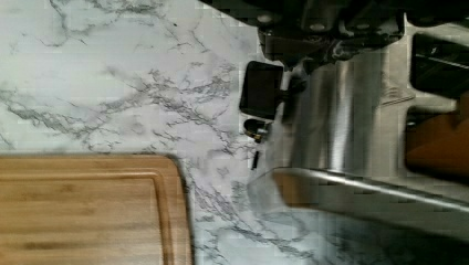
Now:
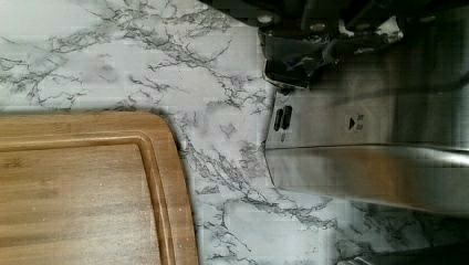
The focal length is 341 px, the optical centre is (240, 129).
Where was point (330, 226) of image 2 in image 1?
[306, 257]
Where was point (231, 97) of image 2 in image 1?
[227, 147]
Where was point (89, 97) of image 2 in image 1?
[123, 145]
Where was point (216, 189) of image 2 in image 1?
[211, 218]
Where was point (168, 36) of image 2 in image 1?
[182, 102]
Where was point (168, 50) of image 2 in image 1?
[182, 112]
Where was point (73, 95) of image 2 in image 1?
[112, 143]
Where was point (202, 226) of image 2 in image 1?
[199, 248]
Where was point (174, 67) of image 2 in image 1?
[185, 124]
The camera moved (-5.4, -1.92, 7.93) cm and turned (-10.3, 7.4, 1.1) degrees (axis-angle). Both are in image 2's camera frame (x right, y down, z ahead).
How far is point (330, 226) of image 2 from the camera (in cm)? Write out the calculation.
In image 1: (306, 257)
Lens distortion: small
Without the rotation = (306, 257) rotated by (10.3, -7.4, -1.1) degrees = (261, 189)
Shift in x = 261 − 330 = -69 px
Pixels from centre = 261 − 240 = 21 px
Depth = (focal length × move right − pixels from centre × move ahead) / shift = (341 × (-5.4) − 21 × 7.93) / (-69) = (-1841.4 − 166.53) / (-69) = -2007.93 / (-69) = 29.1 cm
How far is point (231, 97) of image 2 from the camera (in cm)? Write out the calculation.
In image 1: (227, 147)
Lens distortion: small
Without the rotation = (227, 147) rotated by (10.3, -7.4, -1.1) degrees = (182, 86)
Shift in x = 182 − 231 = -49 px
Pixels from centre = 182 − 240 = -58 px
Depth = (focal length × move right − pixels from centre × move ahead) / shift = (341 × (-5.4) − (-58) × 7.93) / (-49) = (-1841.4 − (-459.94)) / (-49) = -1381.46 / (-49) = 28.2 cm
